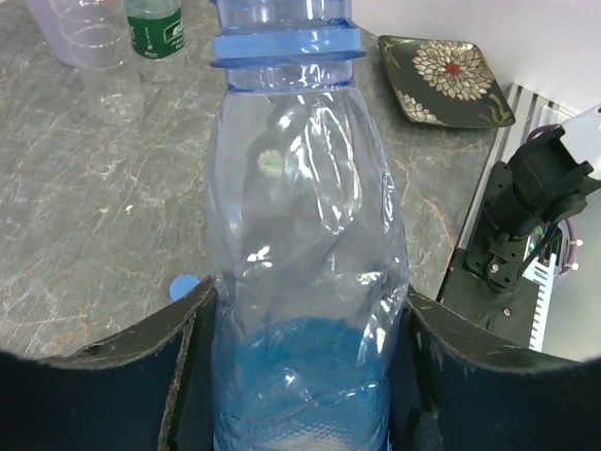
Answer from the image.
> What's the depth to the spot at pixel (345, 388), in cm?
8.3
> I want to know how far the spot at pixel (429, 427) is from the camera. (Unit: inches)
2.6
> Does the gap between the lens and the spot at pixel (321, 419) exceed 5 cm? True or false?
true
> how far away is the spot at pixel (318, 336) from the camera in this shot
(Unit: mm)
80
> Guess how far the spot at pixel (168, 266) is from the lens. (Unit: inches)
16.7
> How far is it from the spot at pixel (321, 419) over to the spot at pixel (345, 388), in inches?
0.3
